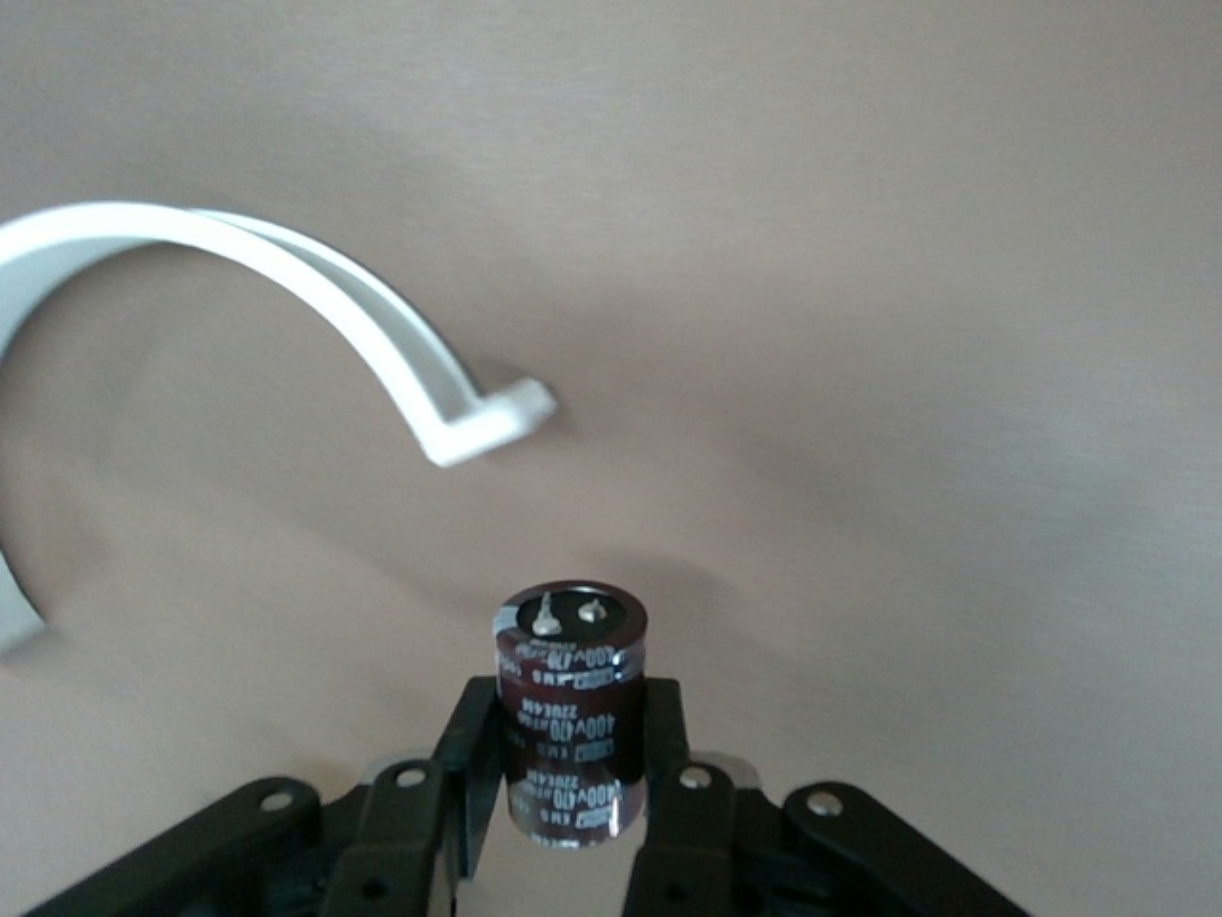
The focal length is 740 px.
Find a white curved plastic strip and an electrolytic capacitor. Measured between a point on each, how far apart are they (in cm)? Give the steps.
White curved plastic strip: pixel (363, 318), depth ≈ 16.7 cm
Electrolytic capacitor: pixel (569, 696), depth ≈ 13.5 cm
Difference in the image plane ≈ 9.0 cm
Depth difference = 16.7 − 13.5 = 3.2 cm
Distance = √(difference in the image plane² + depth difference²) = √(9.0² + 3.2²) = 9.6 cm
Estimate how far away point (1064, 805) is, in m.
0.214
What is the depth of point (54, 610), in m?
0.224
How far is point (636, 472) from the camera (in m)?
0.197
